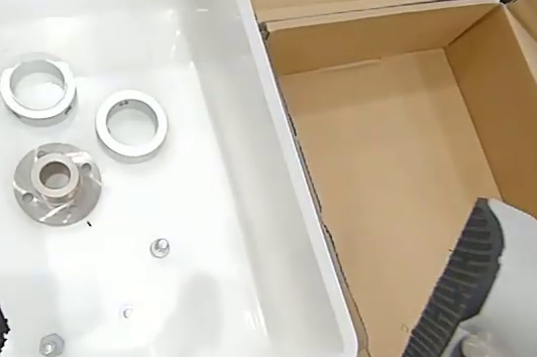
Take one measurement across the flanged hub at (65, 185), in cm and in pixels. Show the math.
Actual size ≈ 5.5 cm
Edge pixels: (13, 185), (101, 185)
Size in the image = 101 − 13 = 88 px
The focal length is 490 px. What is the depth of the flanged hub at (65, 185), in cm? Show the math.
Distance = focal length × actual size / size in the image = 490 × 5.5 / 88 = 30.6 cm
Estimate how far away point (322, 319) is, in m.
0.279
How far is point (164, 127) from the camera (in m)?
0.344
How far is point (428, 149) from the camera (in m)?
0.408
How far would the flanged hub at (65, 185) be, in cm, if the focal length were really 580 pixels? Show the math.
Distance = focal length × actual size / size in the image = 580 × 5.5 / 88 = 36.2 cm
